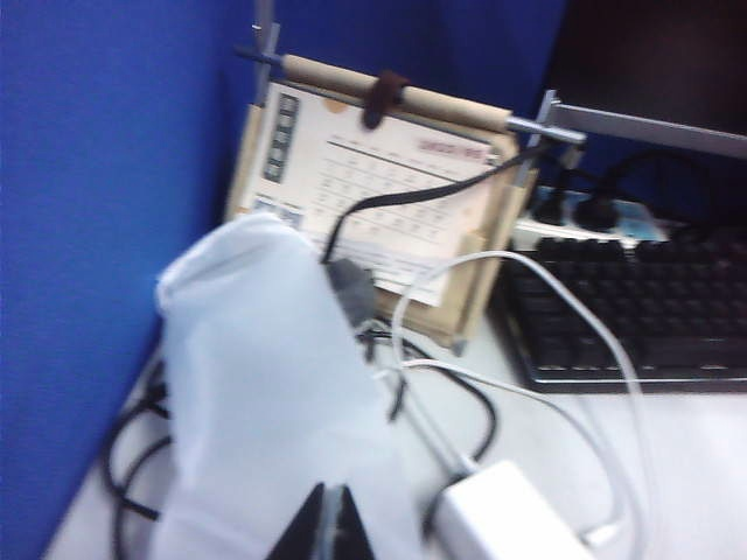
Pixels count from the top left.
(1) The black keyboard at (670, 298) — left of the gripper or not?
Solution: no
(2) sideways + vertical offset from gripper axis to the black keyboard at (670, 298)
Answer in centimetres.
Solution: 22.0cm to the right, 12.4cm down
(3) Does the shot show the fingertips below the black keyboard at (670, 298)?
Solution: yes
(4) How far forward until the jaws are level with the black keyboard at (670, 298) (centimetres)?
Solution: about 27.9cm
